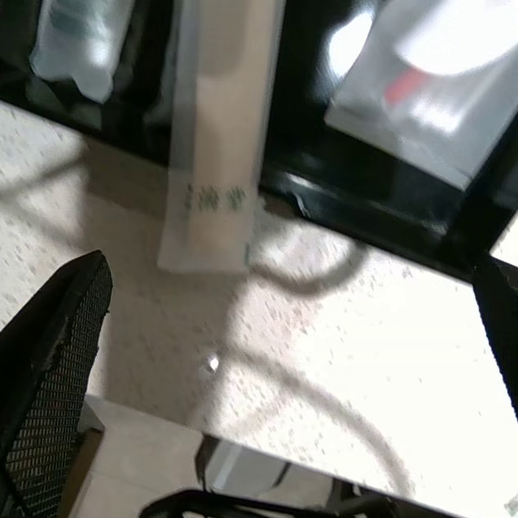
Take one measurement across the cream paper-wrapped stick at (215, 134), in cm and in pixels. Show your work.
Actual size ≈ 3.5 cm
Endpoints: (173, 130), (264, 139)
Size in pixels = √((264 − 173)² + (139 − 130)²) = 91 px
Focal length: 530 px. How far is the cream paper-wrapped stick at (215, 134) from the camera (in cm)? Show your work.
Distance = focal length × actual size ÷ size in pixels = 530 × 3.5 ÷ 91 = 20.4 cm
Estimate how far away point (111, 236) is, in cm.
26.7
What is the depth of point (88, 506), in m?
1.208
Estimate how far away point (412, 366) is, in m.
0.291
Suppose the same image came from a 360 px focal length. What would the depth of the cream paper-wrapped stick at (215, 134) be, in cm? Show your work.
Distance = focal length × actual size ÷ size in pixels = 360 × 3.5 ÷ 91 = 13.8 cm
